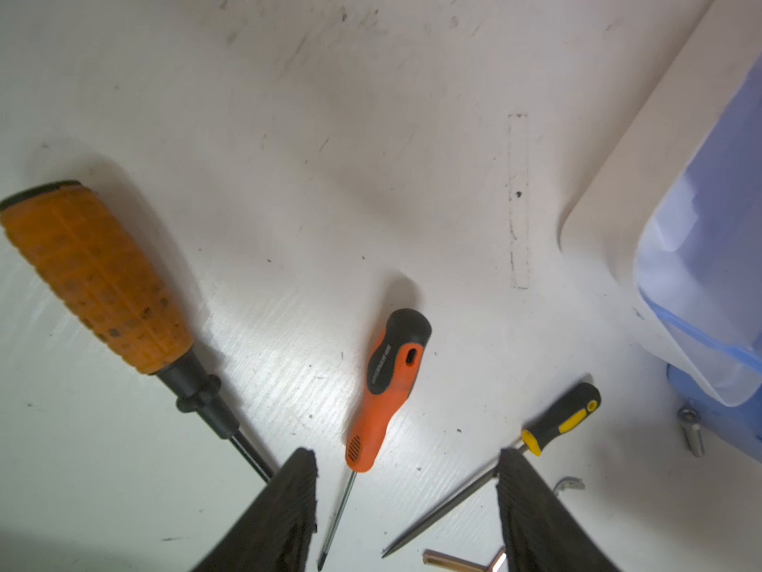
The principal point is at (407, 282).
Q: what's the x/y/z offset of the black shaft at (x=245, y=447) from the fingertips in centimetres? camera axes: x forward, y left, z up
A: (5.5, 7.5, -2.0)
